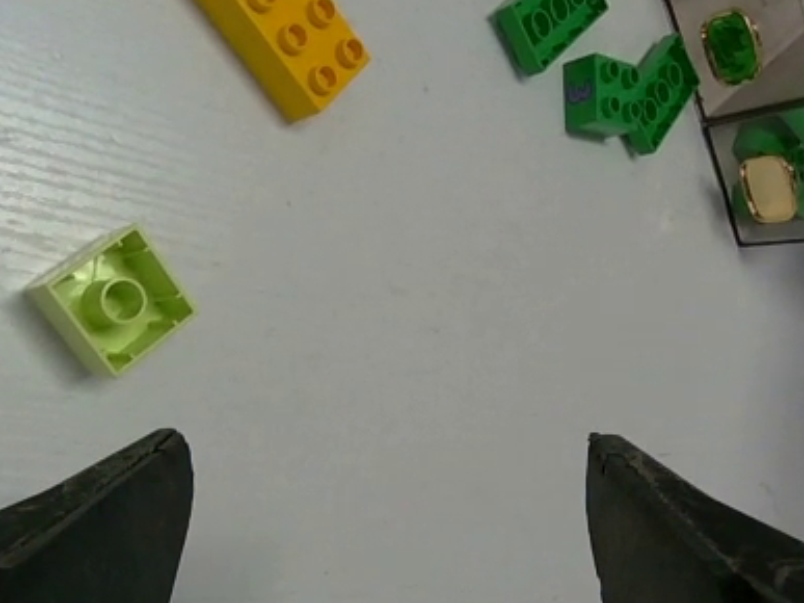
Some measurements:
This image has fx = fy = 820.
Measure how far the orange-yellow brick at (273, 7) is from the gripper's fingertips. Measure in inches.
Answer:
It's 6.9 in.
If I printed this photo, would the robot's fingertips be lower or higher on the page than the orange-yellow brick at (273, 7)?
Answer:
The robot's fingertips are lower in the photo.
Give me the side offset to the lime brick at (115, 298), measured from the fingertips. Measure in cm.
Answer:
Best guess: 8.2 cm left.
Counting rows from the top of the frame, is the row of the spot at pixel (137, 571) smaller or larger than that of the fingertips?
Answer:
The row number is larger for the spot at pixel (137, 571).
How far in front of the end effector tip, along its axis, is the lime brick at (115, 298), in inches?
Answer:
3.1 in from the fingertips.
